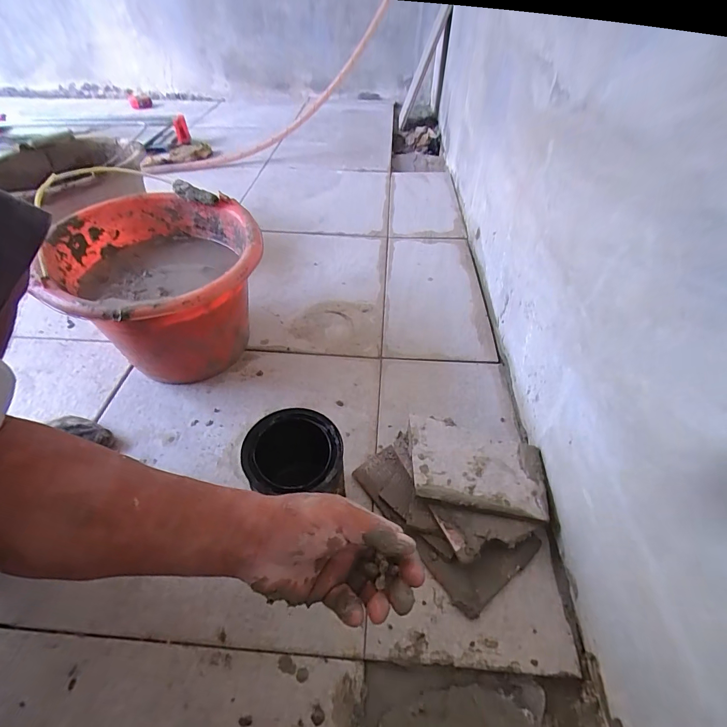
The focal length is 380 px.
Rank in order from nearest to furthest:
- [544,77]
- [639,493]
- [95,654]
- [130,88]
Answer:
[639,493]
[95,654]
[544,77]
[130,88]

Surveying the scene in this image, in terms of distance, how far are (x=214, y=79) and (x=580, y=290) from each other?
2.22m

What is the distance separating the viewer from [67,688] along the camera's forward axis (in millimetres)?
345

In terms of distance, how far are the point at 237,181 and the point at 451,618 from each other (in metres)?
1.33

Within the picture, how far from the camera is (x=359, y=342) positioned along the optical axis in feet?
2.21

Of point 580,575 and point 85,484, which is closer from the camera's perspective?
point 85,484

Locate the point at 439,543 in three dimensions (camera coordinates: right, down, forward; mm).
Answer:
(84, 198, 417)

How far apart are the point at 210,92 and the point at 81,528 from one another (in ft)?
7.56

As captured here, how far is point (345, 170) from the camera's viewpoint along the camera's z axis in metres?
1.25

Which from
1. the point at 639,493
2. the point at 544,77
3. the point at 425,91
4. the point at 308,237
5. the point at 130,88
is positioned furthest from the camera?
the point at 425,91

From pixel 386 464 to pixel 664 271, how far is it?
349 millimetres

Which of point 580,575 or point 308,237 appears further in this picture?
point 308,237

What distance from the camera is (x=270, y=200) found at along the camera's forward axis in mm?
1073

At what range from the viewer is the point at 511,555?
41.5 centimetres

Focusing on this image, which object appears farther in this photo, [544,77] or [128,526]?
[544,77]

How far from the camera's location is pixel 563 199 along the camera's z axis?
446 millimetres

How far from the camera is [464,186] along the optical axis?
1.02 meters

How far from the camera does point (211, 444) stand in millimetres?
520

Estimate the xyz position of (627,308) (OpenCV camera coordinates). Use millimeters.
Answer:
(221, -46, 318)

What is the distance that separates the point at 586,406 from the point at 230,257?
0.54m

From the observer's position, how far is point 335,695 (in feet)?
1.13

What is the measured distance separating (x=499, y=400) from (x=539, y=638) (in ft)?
0.98

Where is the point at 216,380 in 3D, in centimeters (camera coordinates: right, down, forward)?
(-23.1, 2.7, 59.6)
